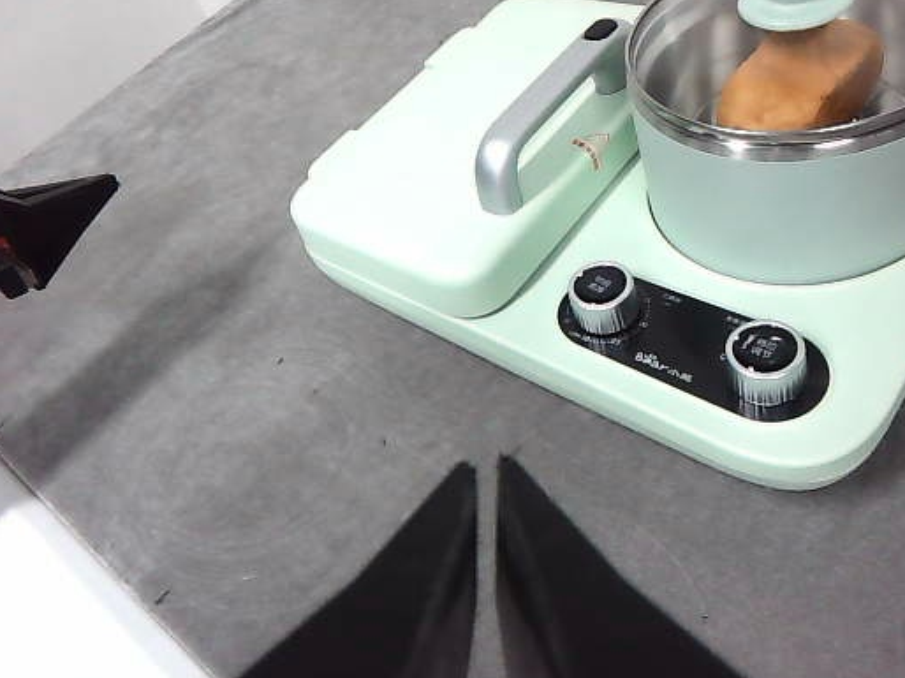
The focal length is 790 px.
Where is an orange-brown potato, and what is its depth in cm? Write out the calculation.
Location: (810, 78)
Opposite edges: (723, 92), (881, 64)
Size in the image = sqrt((881 - 723)^2 + (92 - 64)^2) = 160 px
True size ≈ 7.2 cm
Depth = focal length * true size / size in the image = 790 * 7.2 / 160 = 35.5 cm
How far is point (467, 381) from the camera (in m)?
0.471
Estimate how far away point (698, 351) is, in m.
0.372
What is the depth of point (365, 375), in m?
0.497
